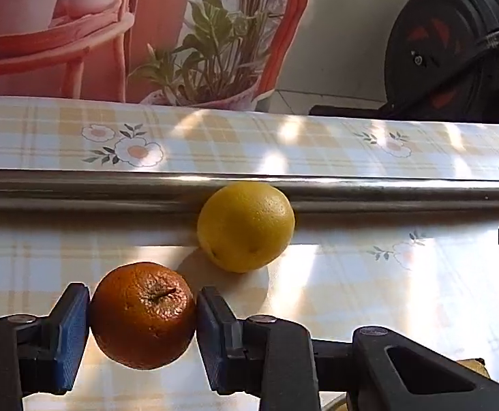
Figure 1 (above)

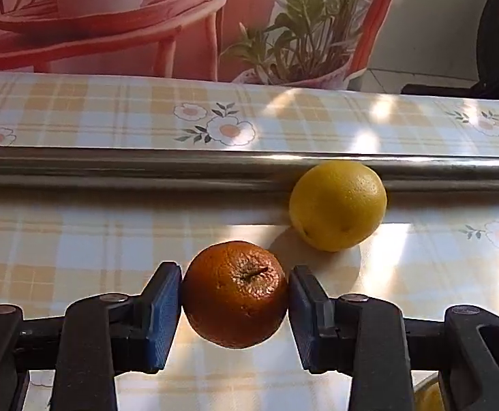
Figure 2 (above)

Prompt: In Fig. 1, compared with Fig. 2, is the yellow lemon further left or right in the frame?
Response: left

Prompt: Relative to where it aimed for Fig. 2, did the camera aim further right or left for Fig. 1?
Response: right

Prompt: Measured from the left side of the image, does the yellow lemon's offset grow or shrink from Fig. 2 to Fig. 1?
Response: shrink

